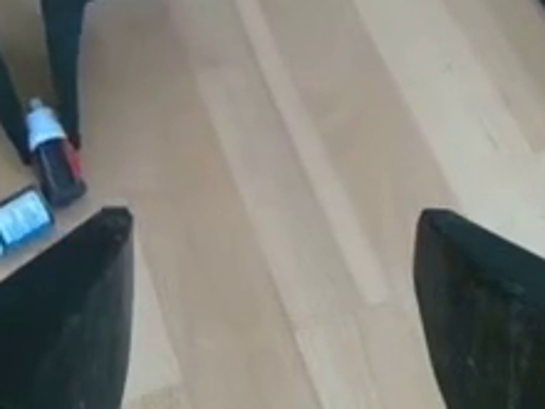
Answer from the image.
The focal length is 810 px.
Prompt: How far off is the spot at pixel (26, 40) from whoever took this picture? I need it in m.
Response: 0.367 m

Prompt: How far off is the spot at pixel (70, 268) from whoever took this picture? I need it in m.
Response: 0.084 m

Prompt: How far off is the spot at pixel (97, 16) from whoever took this picture? I need it in m.
Response: 0.378 m

